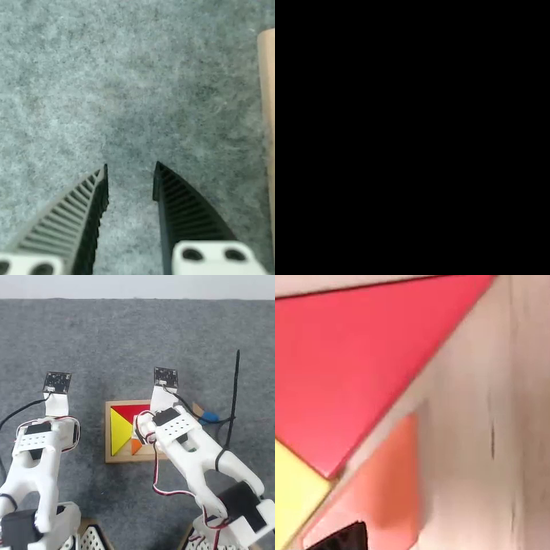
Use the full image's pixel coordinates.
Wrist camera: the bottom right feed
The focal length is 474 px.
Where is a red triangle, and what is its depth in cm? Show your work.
Pixel: (319, 357)
Edges: (318, 293), (343, 467)
Size in the image = sqrt((343 - 318)^2 + (467 - 293)^2) = 176 px
Actual size ≈ 4.9 cm
Depth = focal length * actual size / size in the image = 474 * 4.9 / 176 = 13.2 cm
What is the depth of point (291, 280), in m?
0.13
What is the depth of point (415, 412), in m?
0.14
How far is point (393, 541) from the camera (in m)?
0.14
